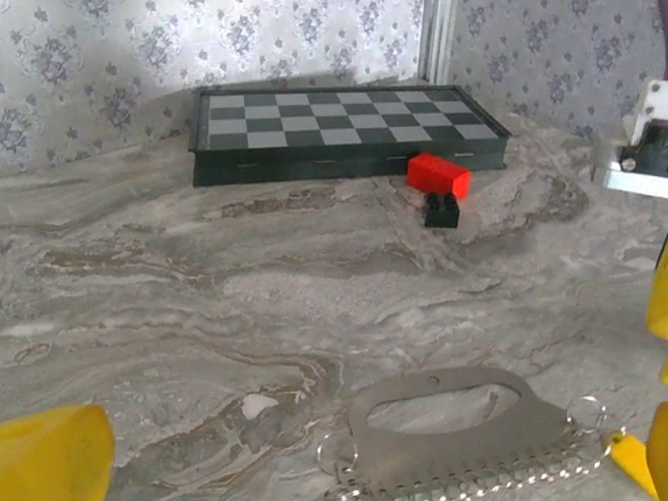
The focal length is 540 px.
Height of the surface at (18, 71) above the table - 4 inches
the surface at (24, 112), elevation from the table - 2 inches
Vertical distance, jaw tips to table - 8 inches
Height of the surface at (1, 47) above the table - 5 inches
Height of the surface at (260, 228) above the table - 0 inches
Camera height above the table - 11 inches
